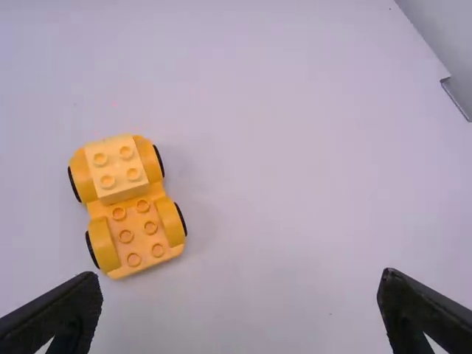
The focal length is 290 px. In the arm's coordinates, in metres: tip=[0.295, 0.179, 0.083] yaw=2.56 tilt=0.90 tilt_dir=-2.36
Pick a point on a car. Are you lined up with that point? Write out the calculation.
Car: pixel (139, 237)
Going straight down, the gripper lands at: (197, 298)
Gap right in the image ≈ -0.041 m
Gap up in the image ≈ 0.037 m
Image right, in the arm's axes = (cos(yaw), sin(yaw)) = (cos(2.56), sin(2.56)) = (-0.836, 0.549)
Image up, in the arm's axes = (-sin(yaw), cos(yaw)) = (-0.549, -0.836)
Move = gap right · image right + gap up · image up = -0.041 · (-0.836, 0.549) + 0.037 · (-0.549, -0.836) = (0.014, -0.053) m
New position = tip + move = (0.295, 0.179) + (0.014, -0.053) = (0.309, 0.126) m
Length of the move = √(0.014² + (-0.053)²) = 0.055 m
Lined up (within 0.02 m)? 0.055 ≥ 0.02, so no
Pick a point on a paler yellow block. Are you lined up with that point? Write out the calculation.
Paler yellow block: pixel (116, 169)
Going straight down, the gripper lands at: (197, 298)
Gap right in the image ≈ -0.059 m
Gap up in the image ≈ 0.075 m
Image right, in the arm's axes = (cos(yaw), sin(yaw)) = (cos(2.56), sin(2.56)) = (-0.836, 0.549)
Image up, in the arm's axes = (-sin(yaw), cos(yaw)) = (-0.549, -0.836)
Move = gap right · image right + gap up · image up = -0.059 · (-0.836, 0.549) + 0.075 · (-0.549, -0.836) = (0.008, -0.095) m
New position = tip + move = (0.295, 0.179) + (0.008, -0.095) = (0.303, 0.084) m
Length of the move = √(0.008² + (-0.095)²) = 0.095 m
Lined up (within 0.02 m)? 0.095 ≥ 0.02, so no
